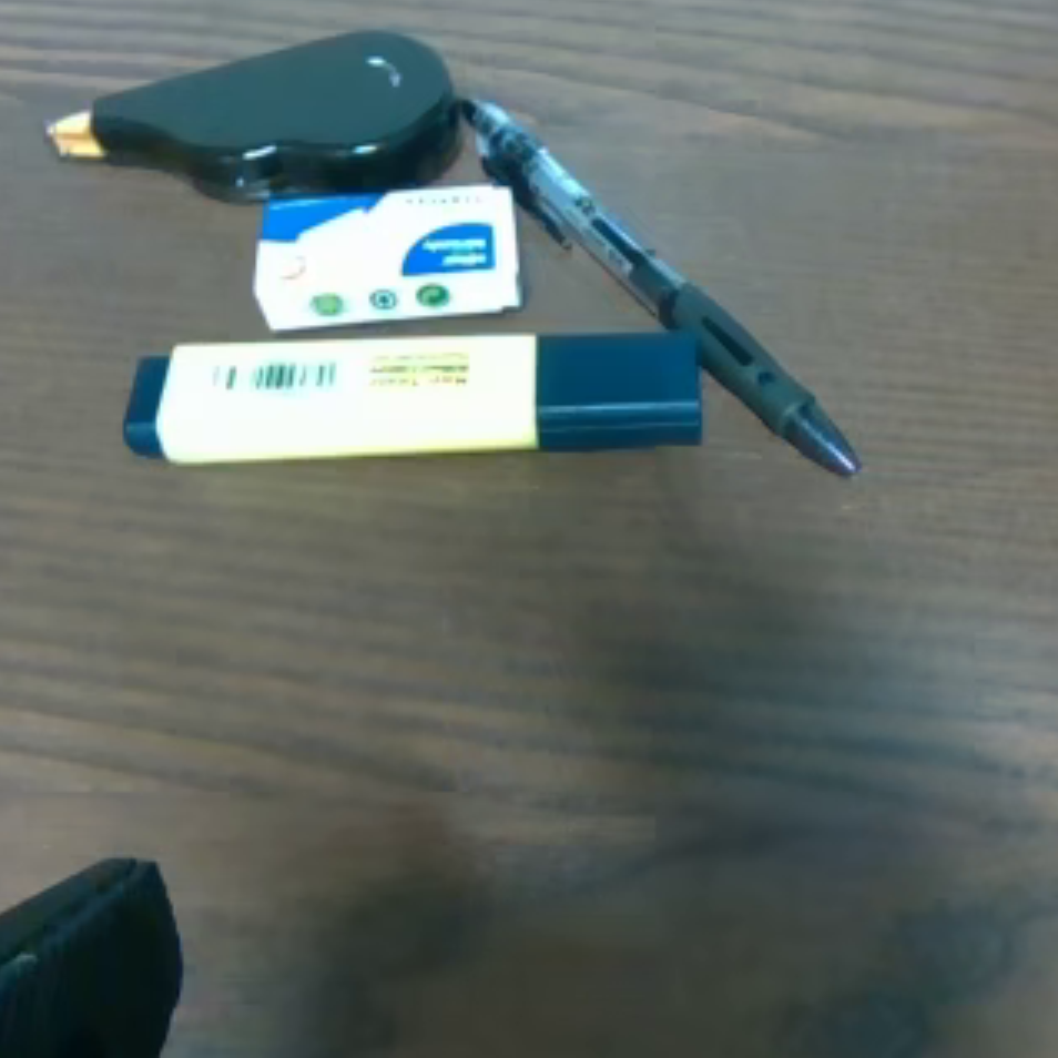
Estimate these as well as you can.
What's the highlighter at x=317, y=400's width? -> about 2.5 centimeters
